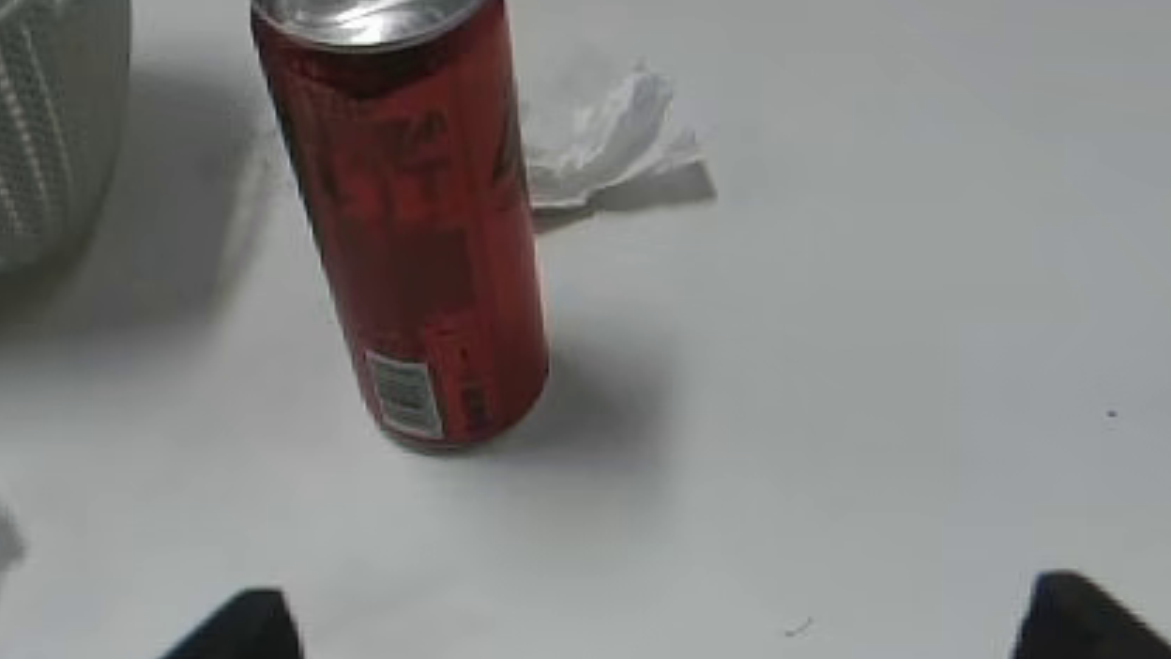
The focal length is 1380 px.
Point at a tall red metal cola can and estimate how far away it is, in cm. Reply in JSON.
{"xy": [398, 173], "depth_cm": 31.3}
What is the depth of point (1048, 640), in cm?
11.1
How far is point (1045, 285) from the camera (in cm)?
43.1
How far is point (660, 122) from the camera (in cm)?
45.5
